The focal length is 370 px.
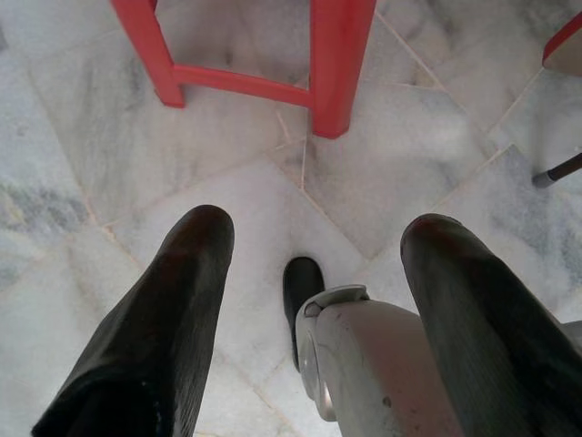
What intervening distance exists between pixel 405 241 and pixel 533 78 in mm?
754

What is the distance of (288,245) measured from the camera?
0.647 m

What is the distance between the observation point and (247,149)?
2.153 feet

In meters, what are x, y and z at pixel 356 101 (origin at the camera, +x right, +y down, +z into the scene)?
(0.114, -0.213, 0.668)

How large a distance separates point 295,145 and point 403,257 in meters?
0.570

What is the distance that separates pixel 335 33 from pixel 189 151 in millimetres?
365

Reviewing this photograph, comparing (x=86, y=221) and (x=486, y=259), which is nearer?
(x=486, y=259)

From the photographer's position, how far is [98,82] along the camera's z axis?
2.172 ft

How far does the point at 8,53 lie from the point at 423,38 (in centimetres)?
75.9

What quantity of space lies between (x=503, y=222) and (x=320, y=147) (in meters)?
0.356

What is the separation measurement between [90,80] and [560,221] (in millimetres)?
889

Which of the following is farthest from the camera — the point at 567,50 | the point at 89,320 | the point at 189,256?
the point at 89,320

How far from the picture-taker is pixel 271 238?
647 mm

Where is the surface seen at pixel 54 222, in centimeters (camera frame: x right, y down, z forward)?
(-42.1, 0.7, 64.4)

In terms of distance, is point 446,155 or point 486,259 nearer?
point 486,259

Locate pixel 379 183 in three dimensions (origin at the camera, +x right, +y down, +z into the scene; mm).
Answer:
(154, -63, 659)

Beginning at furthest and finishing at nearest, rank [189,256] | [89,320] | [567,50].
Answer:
1. [89,320]
2. [567,50]
3. [189,256]

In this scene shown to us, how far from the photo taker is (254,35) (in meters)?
0.665

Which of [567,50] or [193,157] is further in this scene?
[193,157]

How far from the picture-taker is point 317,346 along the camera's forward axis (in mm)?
257

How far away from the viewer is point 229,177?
652 millimetres

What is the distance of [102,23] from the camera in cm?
66.9

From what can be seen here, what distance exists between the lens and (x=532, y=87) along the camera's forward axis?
0.676m
